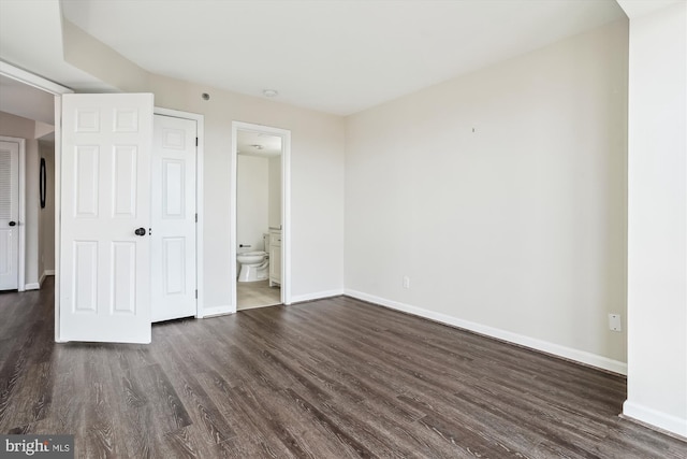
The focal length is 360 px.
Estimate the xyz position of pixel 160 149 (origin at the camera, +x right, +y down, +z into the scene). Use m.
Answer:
(-1.81, -0.79, 3.56)

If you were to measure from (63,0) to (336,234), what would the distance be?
11.5 feet

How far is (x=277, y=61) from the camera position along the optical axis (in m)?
3.21

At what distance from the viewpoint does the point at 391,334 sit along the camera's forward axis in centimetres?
333

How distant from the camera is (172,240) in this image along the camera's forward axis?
3.65m

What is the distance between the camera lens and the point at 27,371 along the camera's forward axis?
8.03 feet

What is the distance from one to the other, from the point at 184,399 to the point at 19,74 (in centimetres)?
265

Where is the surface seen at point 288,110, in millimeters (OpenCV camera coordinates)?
(-683, -1472, 4441)

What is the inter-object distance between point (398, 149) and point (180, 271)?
2730mm

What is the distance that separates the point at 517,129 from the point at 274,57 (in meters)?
2.18

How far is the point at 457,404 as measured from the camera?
81.7 inches

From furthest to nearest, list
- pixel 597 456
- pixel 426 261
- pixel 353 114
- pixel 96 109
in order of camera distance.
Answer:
pixel 353 114 > pixel 426 261 > pixel 96 109 > pixel 597 456

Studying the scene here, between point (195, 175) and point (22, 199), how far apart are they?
328 cm

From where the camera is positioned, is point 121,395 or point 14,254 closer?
point 121,395

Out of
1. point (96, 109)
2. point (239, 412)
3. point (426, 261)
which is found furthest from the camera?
point (426, 261)

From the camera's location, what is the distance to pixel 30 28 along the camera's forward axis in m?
2.15

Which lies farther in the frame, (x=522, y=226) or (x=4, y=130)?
(x=4, y=130)

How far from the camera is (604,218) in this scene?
2557 mm

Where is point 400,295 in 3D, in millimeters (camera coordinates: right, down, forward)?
(668, 761, 4180)

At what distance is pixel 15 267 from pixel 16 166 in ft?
4.65

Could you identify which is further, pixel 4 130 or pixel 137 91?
pixel 4 130

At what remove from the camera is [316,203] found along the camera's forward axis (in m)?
4.72

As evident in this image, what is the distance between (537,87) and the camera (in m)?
2.93
